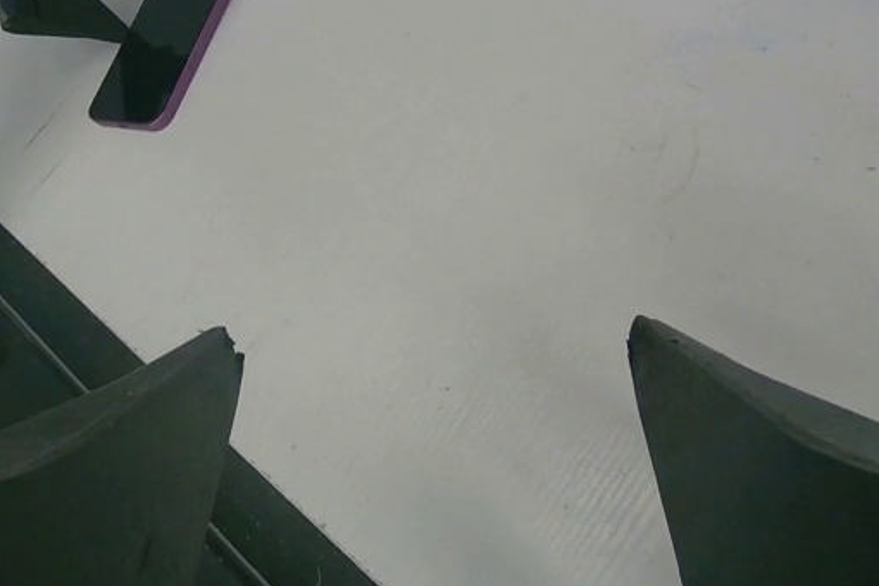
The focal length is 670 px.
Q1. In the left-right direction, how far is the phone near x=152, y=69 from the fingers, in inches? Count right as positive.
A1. -7.6

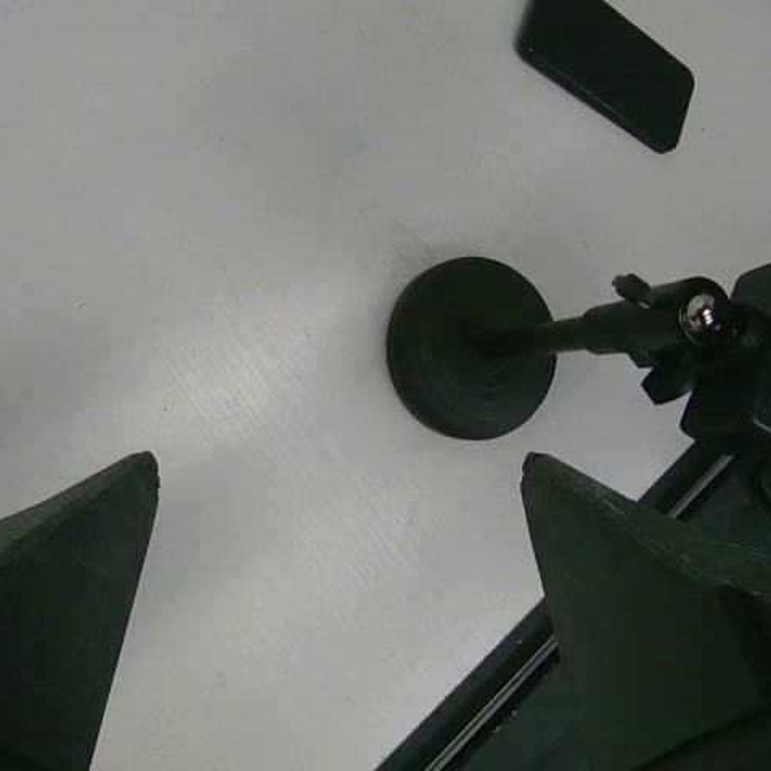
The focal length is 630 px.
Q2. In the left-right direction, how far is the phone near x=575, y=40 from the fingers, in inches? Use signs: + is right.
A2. 6.3

